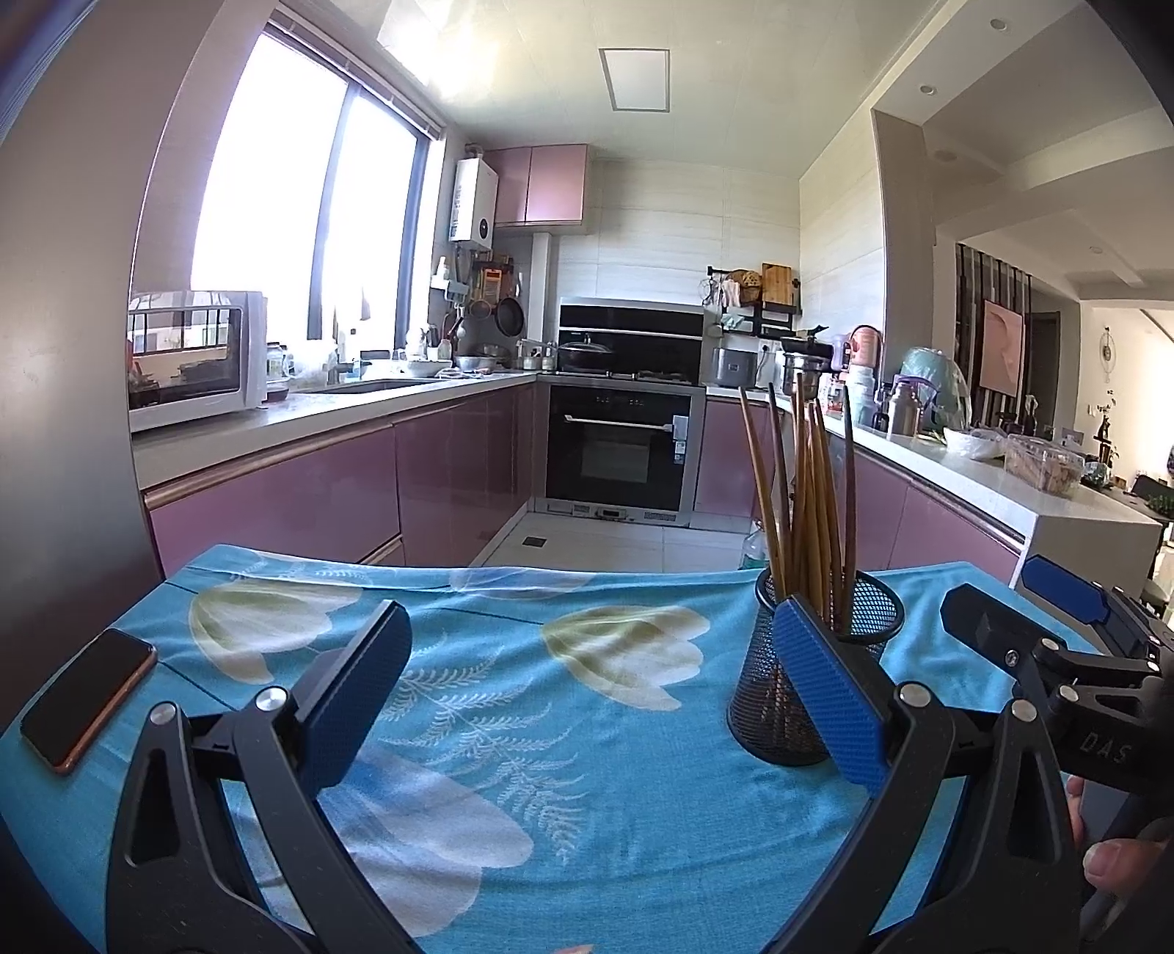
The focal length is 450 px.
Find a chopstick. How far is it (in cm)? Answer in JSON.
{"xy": [772, 555], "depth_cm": 25.0}
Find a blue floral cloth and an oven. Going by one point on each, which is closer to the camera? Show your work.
Blue floral cloth: at (552, 787), depth ~ 19.4 cm
Oven: at (621, 442), depth ~ 248.3 cm
Comparison: 19.4 < 248.3
Answer: blue floral cloth
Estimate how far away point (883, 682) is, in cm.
7.0
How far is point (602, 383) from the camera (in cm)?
240.5
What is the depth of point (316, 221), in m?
1.390
